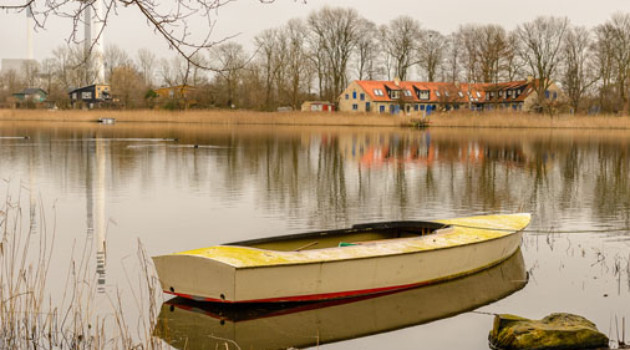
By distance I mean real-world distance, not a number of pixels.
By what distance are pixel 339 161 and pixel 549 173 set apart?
9.22 metres

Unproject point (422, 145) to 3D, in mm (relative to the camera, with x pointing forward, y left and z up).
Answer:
(43427, -6575, 1836)

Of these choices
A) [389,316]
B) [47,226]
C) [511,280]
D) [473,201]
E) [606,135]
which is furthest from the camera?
[606,135]

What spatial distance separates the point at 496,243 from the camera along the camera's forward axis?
11.8 m

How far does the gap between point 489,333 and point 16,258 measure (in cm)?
753

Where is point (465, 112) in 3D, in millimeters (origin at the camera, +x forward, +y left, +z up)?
(61761, -13046, 5428)

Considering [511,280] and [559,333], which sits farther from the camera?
[511,280]

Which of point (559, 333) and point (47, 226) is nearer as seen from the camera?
point (559, 333)

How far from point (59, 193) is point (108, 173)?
5248mm

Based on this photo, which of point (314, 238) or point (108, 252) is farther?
point (108, 252)

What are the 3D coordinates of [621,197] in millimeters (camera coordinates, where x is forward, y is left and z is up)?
(21219, -9107, -658)

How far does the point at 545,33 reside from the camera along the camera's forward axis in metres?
71.9

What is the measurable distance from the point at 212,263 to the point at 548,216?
11.5m

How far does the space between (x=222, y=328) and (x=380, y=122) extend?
5575cm

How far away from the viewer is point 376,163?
31.1m

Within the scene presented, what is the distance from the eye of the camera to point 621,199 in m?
20.8

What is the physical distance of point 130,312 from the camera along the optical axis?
9.36 meters

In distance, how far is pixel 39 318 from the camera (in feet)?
27.8

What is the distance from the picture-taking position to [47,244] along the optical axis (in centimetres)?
1343

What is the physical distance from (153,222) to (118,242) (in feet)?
7.78

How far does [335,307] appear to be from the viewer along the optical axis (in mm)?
9905

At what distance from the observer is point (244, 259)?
9200 mm

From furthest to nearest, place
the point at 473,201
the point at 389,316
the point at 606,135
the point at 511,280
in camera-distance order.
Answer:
the point at 606,135 → the point at 473,201 → the point at 511,280 → the point at 389,316
